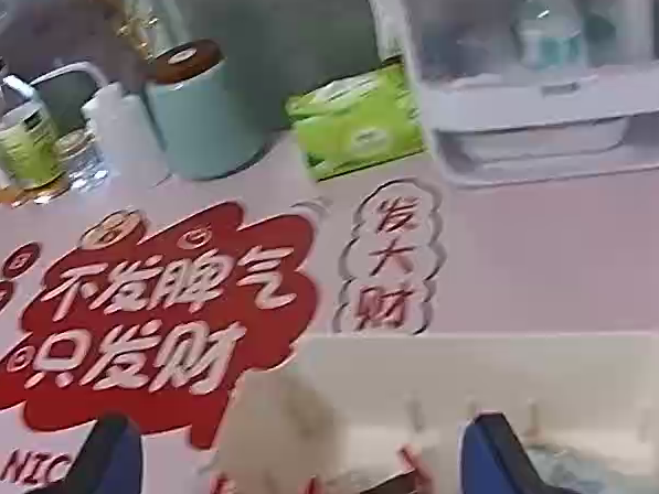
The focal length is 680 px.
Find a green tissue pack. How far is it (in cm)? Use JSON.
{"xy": [350, 125], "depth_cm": 65.5}
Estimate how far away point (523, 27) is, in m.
0.50
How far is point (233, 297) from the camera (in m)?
0.58
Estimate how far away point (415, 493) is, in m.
0.36
